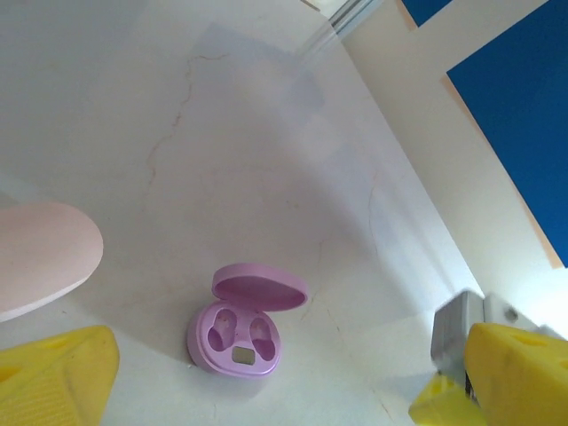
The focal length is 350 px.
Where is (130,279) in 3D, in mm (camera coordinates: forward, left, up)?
(186, 82, -36)

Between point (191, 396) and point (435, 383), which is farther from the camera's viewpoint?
point (435, 383)

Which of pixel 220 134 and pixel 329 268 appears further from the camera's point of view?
pixel 329 268

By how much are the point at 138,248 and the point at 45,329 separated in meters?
0.06

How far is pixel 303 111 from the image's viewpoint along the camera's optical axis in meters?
0.44

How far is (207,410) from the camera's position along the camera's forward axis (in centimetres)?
18.3

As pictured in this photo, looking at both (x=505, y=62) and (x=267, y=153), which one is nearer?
(x=267, y=153)

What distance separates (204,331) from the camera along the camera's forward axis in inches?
7.29

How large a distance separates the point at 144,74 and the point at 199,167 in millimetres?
84

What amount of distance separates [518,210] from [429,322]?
354 millimetres

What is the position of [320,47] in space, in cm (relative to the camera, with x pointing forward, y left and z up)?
(60.6, -6.3, 28.8)

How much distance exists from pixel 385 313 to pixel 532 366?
0.30 metres

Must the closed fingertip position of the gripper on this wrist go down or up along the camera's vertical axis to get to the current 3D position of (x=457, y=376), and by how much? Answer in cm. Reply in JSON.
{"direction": "down", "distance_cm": 3.8}

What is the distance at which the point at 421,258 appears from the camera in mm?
487

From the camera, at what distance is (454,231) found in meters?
0.69

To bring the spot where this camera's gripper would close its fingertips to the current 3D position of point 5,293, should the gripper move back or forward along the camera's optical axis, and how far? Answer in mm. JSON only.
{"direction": "forward", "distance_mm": 32}

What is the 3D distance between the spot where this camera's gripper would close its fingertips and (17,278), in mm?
108

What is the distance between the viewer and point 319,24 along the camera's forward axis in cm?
66.4

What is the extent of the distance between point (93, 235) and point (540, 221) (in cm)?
70.4

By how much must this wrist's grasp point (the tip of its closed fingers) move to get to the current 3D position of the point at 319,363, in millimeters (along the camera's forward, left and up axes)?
(163, -24, -76)

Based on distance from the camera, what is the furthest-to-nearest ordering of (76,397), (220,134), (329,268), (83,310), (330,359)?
1. (329,268)
2. (220,134)
3. (330,359)
4. (83,310)
5. (76,397)

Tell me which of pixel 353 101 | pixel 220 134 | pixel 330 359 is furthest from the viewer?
pixel 353 101

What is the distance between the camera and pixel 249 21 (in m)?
0.45

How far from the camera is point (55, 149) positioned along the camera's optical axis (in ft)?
0.62

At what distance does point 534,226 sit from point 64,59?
718 mm

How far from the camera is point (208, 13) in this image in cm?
37.9

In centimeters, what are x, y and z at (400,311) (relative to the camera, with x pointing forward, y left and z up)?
(37.8, -12.6, -10.8)
